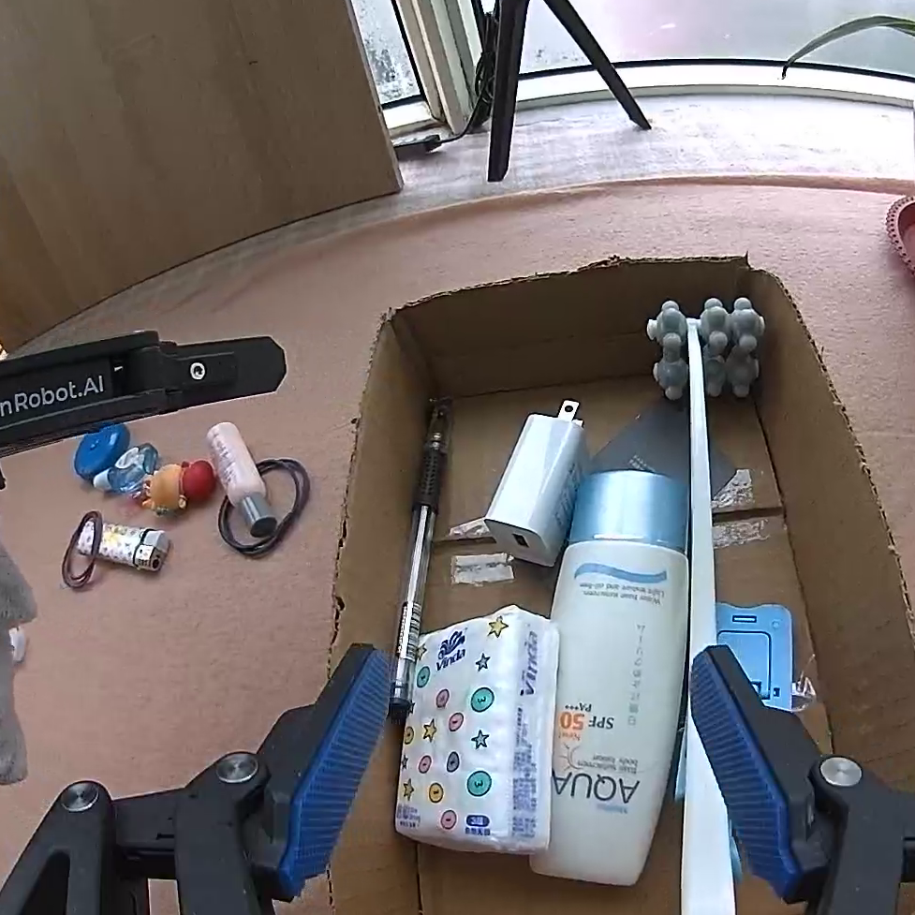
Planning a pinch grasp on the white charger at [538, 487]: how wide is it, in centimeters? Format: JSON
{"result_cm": 2.6}
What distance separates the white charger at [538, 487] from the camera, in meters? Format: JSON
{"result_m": 0.203}
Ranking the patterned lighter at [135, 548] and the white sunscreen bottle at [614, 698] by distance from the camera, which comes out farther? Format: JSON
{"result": "patterned lighter"}
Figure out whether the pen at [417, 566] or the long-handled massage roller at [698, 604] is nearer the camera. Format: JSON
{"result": "long-handled massage roller"}
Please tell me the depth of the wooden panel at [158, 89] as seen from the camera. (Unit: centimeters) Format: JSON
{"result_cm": 29.7}
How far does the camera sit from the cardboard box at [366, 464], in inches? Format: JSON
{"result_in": 7.9}
